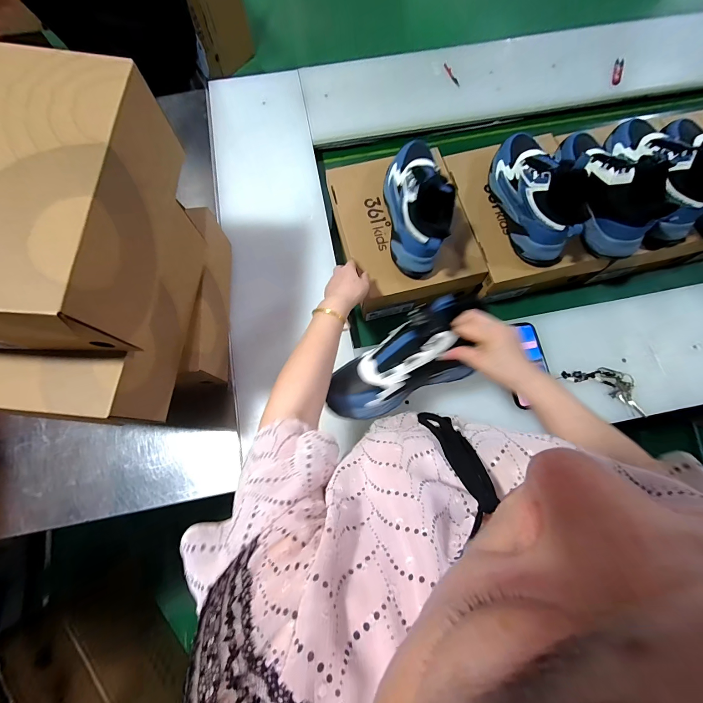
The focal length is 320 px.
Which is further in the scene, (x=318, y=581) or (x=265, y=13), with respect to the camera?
(x=265, y=13)

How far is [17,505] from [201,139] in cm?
84.1

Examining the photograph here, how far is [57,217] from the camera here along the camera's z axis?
0.306 meters

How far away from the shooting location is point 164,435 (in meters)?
0.596

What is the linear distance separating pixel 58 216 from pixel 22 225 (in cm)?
3.0

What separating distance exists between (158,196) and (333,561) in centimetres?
46.1

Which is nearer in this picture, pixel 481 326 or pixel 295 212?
pixel 481 326

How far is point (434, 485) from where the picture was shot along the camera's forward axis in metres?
0.257

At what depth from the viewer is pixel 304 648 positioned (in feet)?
0.492

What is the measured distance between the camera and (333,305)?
47.3 centimetres

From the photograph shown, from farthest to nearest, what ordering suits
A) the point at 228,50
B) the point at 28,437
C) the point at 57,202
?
the point at 228,50 → the point at 28,437 → the point at 57,202

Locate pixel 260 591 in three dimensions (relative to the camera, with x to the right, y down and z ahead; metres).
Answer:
(-0.051, 0.134, 0.179)

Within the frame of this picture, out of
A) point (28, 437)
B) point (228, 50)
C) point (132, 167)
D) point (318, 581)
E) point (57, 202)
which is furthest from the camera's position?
point (228, 50)

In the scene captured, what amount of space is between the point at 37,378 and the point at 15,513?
14.86 inches

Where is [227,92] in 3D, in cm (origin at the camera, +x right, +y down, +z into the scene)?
(-32.1, -67.0, 83.1)

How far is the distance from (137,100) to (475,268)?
1.856 ft

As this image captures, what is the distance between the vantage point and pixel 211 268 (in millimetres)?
585

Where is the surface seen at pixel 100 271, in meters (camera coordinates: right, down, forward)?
(-0.251, -0.080, 0.322)

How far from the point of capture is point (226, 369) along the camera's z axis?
624 millimetres

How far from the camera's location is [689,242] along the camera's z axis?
659mm

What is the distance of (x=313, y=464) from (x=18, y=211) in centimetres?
36.2

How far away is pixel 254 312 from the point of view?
69.7cm

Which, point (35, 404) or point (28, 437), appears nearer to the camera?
point (35, 404)
